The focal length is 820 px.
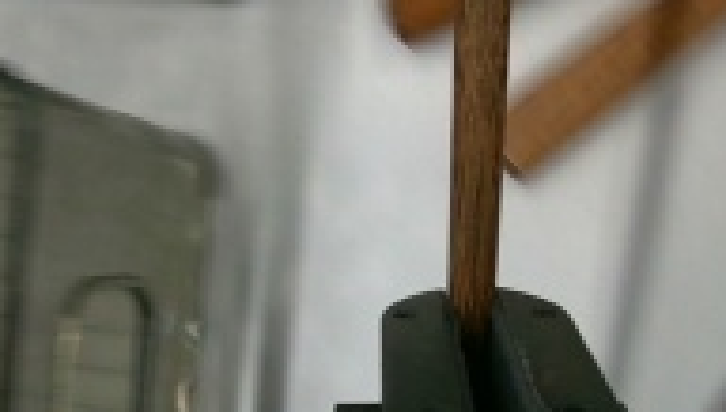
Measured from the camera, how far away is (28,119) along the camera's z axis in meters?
0.134

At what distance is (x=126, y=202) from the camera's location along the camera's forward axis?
0.162 meters

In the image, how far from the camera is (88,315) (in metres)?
0.151

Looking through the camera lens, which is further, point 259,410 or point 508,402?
point 259,410

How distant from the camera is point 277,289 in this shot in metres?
0.201

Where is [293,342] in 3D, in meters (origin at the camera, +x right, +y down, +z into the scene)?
(-0.017, 0.034, 0.200)

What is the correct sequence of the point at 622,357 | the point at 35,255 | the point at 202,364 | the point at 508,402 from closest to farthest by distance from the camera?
the point at 508,402
the point at 35,255
the point at 622,357
the point at 202,364

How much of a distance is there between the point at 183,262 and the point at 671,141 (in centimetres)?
11.2

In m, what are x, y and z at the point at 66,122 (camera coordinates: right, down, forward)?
(-0.050, -0.013, 0.142)

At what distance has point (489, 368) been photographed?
0.287ft

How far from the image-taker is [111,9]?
8.40 inches

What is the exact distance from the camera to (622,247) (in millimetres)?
182

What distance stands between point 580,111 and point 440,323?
3.98 inches

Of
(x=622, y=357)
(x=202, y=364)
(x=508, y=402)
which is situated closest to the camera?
(x=508, y=402)

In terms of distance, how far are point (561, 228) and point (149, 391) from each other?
0.322 feet

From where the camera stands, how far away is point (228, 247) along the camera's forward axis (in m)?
0.204

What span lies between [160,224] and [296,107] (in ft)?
0.150

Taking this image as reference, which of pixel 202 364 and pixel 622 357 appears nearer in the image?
pixel 622 357

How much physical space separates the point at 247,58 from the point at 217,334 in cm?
6.8

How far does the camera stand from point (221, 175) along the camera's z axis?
20.5 centimetres

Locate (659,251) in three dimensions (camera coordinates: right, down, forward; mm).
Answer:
(66, 10, 180)

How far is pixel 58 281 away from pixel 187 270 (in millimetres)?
51
